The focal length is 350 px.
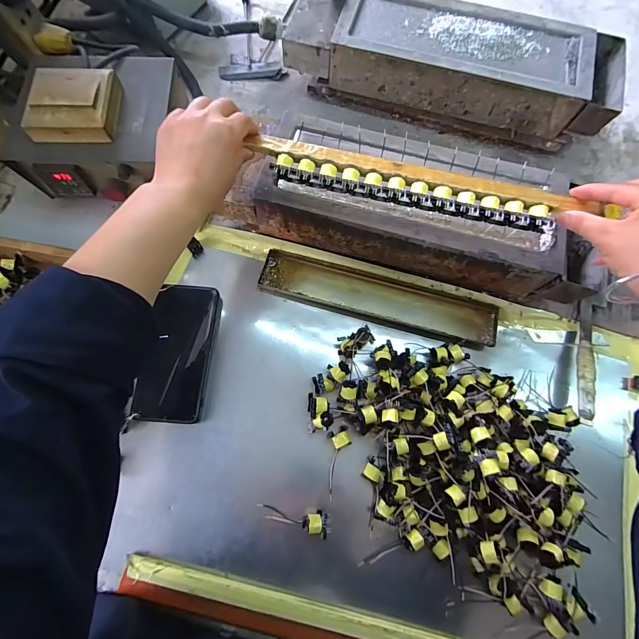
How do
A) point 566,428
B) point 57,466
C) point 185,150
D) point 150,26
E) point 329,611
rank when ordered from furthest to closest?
point 150,26
point 566,428
point 329,611
point 185,150
point 57,466

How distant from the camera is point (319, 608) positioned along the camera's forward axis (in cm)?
33.3

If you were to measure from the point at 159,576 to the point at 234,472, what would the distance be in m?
0.112

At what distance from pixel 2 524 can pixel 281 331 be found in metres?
0.302

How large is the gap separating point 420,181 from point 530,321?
0.797 ft

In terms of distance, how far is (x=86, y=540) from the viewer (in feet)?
0.625

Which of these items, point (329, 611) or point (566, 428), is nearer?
point (329, 611)

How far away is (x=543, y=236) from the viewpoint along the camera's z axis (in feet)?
1.227

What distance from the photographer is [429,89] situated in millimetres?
485

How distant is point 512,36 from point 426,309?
1.260 feet

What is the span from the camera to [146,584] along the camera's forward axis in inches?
13.22

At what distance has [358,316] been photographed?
1.451 ft

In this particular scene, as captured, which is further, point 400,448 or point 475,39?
point 475,39

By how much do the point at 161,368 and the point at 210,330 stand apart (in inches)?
2.73

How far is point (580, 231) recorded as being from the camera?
0.322 m

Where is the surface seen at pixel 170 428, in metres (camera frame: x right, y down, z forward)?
(-0.169, 0.124, 0.396)

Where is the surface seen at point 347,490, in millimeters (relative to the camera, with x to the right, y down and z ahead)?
(31, 187, 382)

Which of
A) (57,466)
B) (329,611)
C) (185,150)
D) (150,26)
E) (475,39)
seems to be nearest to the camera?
(57,466)

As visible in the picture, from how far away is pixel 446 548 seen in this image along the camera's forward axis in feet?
1.134

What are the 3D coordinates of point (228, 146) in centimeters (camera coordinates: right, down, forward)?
(-7.9, -14.9, 30.1)

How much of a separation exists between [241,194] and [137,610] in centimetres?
42.3

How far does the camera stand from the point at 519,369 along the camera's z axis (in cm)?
43.3
